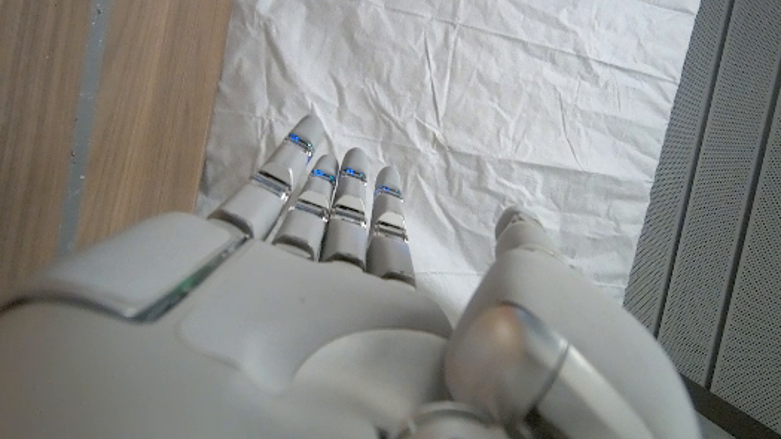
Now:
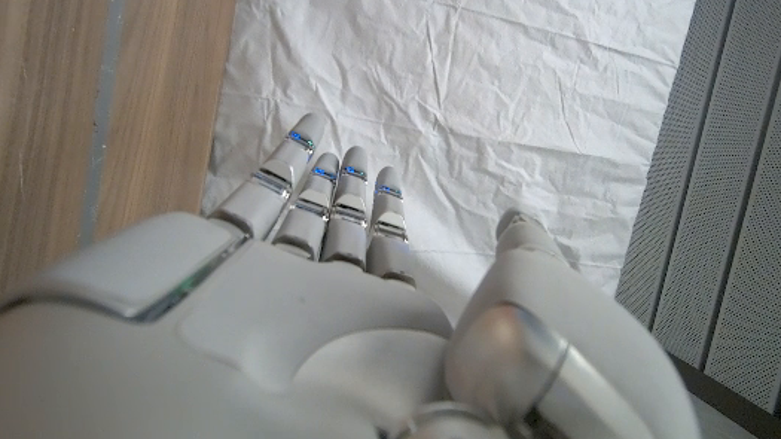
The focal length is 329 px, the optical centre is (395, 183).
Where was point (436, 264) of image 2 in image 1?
[436, 286]
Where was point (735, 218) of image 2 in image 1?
[737, 231]
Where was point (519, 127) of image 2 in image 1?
[520, 144]
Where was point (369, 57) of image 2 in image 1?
[367, 75]
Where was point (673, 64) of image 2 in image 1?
[674, 80]
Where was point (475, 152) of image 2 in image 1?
[475, 170]
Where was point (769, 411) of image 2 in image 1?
[779, 432]
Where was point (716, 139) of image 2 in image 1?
[715, 151]
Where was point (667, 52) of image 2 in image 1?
[668, 68]
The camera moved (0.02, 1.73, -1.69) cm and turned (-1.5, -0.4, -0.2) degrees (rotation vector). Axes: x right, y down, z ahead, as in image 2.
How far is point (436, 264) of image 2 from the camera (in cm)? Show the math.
Match in image 1: (436, 286)
Lens distortion: small, but non-square pixels can throw off triangulation
Depth: about 60.3 cm
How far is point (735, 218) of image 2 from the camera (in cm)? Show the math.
Match in image 1: (737, 231)
Lens distortion: small
Corrected for the turn = (737, 231) rotated by (1.5, 0.4, 0.2) degrees = (740, 224)
Shift in y = 224 - 218 = 6 px, too small to triangulate
Depth: about 110.8 cm
